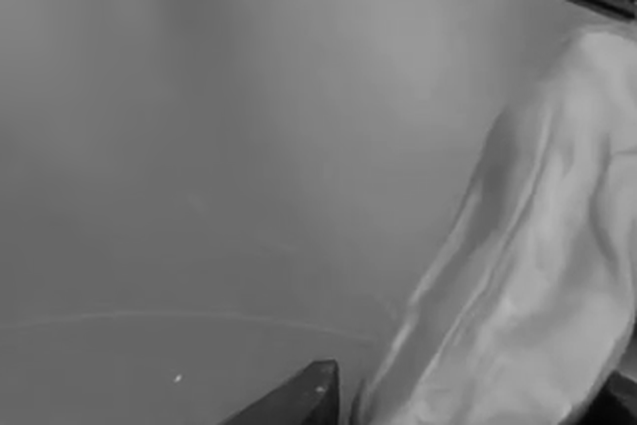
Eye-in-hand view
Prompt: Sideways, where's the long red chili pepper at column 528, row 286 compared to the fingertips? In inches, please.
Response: right by 0.3 in

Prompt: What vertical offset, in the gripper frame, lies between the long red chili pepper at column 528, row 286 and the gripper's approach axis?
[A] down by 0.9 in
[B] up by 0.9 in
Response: [B]

